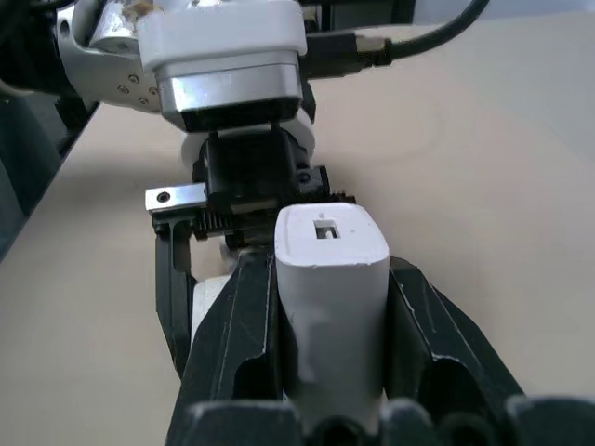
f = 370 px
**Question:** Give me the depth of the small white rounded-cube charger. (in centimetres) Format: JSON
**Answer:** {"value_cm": 6.6}

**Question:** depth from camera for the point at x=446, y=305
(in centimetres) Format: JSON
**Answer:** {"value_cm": 6.7}

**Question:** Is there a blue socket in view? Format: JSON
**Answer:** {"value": false}

